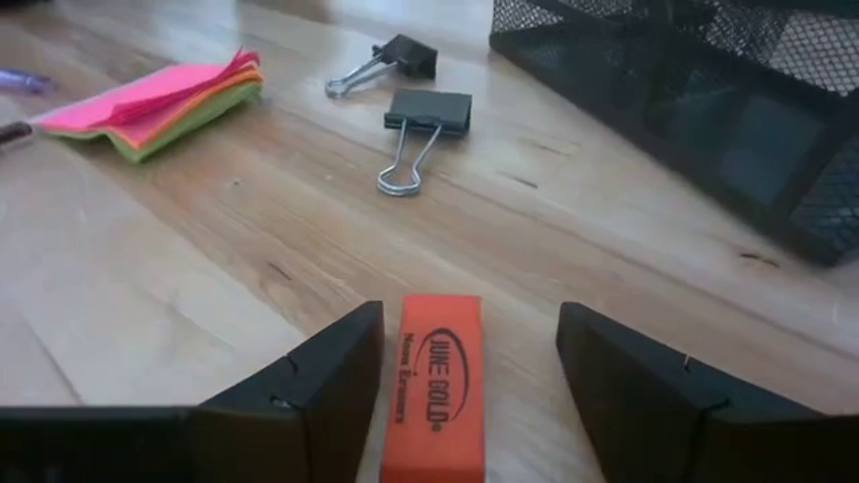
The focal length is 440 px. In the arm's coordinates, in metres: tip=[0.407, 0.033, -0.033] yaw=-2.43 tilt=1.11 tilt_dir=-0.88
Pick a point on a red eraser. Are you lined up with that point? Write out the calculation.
Red eraser: pixel (435, 384)
Spot straight below the gripper: (473, 318)
Gap right in the image ~ -0.010 m
Gap up in the image ~ -0.026 m
Image right, in the arm's axes = (cos(yaw), sin(yaw)) = (cos(-2.43), sin(-2.43)) = (-0.757, -0.653)
Image up, in the arm's axes = (-sin(yaw), cos(yaw)) = (0.653, -0.757)
Move = gap right * image right + gap up * image up = -0.010 * (-0.757, -0.653) + (-0.026) * (0.653, -0.757) = (-0.009, 0.026) m
Target = tip + move = (0.407, 0.033) + (-0.009, 0.026) = (0.398, 0.059) m
Distance to move = sqrt((-0.009)**2 + 0.026**2) = 0.028 m
Lined up (within 0.02 m)? 0.028 >= 0.02, so no
